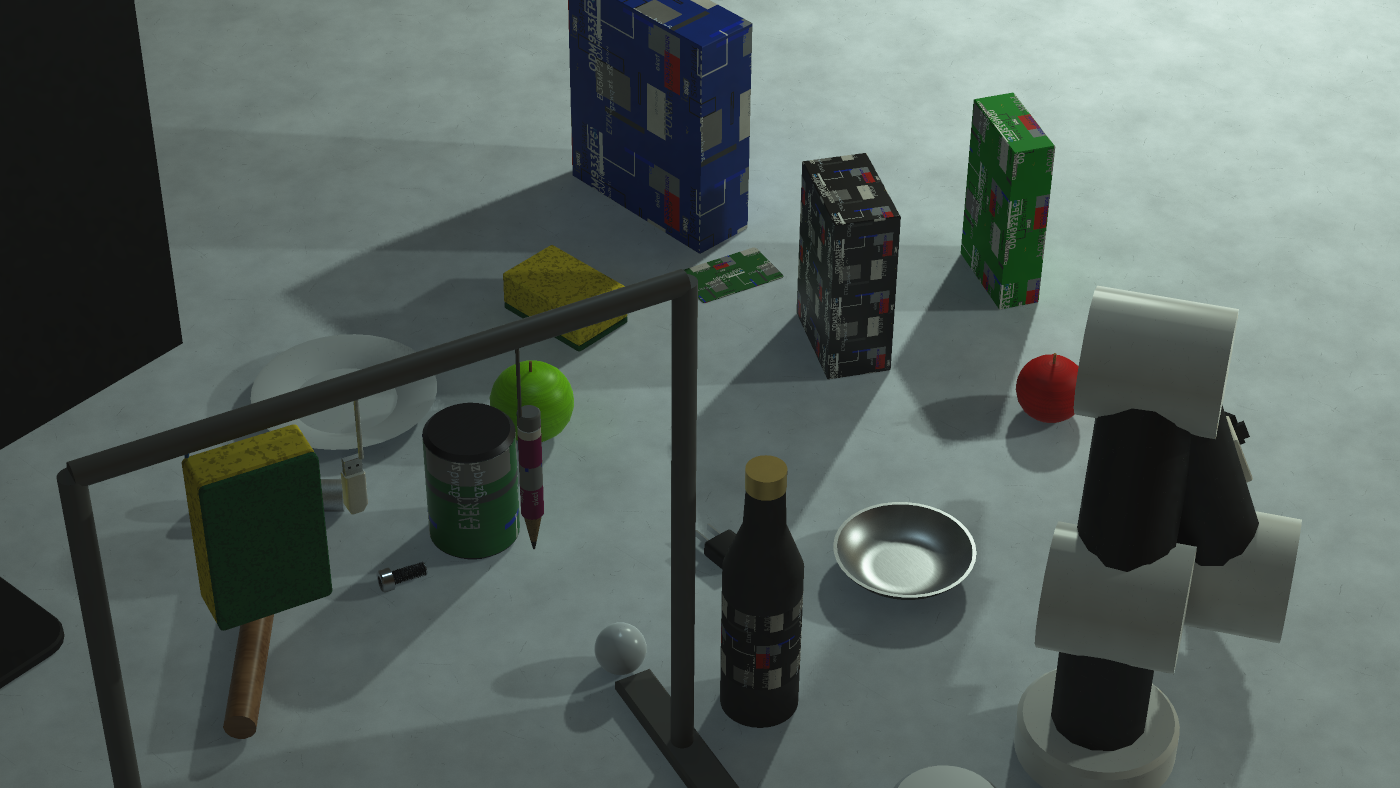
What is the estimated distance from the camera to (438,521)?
2145mm

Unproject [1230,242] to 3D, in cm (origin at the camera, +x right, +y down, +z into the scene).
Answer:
(50.1, -14.3, 251.8)

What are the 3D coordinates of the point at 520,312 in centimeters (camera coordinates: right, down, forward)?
(-16.2, -7.4, 241.3)

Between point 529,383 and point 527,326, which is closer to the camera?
point 527,326

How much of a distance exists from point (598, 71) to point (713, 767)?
0.783 m

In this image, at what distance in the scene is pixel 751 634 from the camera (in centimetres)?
195.8

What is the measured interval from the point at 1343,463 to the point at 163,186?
3.735ft

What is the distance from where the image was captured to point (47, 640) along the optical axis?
207.0 cm

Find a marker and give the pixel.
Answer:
[530,469]

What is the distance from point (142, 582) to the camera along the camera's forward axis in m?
2.137

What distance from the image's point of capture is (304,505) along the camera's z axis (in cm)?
162.4

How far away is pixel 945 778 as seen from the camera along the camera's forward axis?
193.0 centimetres

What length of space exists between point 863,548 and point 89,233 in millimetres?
661

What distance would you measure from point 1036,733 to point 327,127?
41.87 inches

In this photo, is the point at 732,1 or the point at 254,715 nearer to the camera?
the point at 254,715

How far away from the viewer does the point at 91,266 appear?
203.8 centimetres

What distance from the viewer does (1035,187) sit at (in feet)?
7.730

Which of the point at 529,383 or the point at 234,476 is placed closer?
the point at 234,476

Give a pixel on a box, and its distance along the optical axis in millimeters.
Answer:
(847, 265), 2275 millimeters
